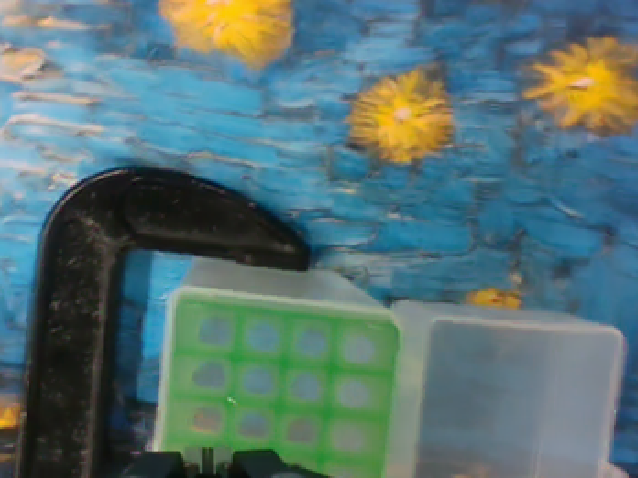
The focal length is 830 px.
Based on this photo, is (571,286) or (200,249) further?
(571,286)

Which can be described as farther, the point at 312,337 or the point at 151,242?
the point at 151,242

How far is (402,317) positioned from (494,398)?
6.43 inches

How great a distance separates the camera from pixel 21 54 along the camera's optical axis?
0.408 meters

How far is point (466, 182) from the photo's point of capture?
440 millimetres

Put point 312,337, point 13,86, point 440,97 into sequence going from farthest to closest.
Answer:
point 440,97
point 13,86
point 312,337

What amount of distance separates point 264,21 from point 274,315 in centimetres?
18.4

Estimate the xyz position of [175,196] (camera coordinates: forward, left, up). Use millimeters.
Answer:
(411, 72, 21)

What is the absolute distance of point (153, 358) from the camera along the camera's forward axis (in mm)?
432

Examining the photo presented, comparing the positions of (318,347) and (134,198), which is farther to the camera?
(134,198)

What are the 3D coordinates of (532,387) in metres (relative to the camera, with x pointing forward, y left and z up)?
(0.450, -0.110, -0.077)

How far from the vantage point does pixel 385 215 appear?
437mm

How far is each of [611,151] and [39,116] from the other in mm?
294

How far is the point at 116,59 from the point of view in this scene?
414 millimetres

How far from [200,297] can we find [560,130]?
23.3cm

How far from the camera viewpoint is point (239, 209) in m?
0.414

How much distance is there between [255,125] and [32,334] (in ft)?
0.518

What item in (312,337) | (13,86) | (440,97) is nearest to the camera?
(312,337)

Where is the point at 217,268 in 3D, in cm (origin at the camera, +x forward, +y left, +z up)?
(38.0, 4.7, -1.4)

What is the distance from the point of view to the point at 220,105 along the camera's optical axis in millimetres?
422

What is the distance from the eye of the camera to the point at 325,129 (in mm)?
430

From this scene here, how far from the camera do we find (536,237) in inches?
17.62

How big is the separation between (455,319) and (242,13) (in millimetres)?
196
